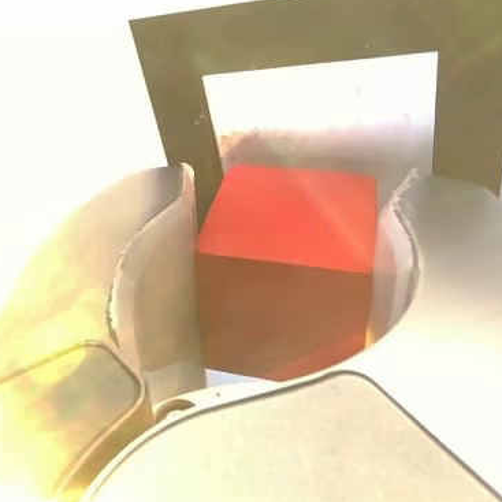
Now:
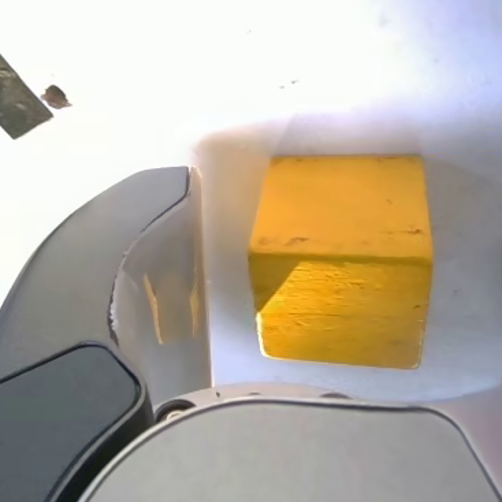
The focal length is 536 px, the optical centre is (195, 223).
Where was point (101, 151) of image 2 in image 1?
out of view
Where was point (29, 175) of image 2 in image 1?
out of view
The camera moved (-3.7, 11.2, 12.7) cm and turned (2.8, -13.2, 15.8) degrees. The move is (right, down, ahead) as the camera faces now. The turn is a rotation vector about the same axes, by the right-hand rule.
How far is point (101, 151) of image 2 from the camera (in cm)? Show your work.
Match in image 1: out of view, so can't triangulate
Estimated depth ~ 16.6 cm
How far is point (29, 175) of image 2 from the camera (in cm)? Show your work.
Match in image 1: out of view, so can't triangulate
Estimated depth ~ 18.1 cm
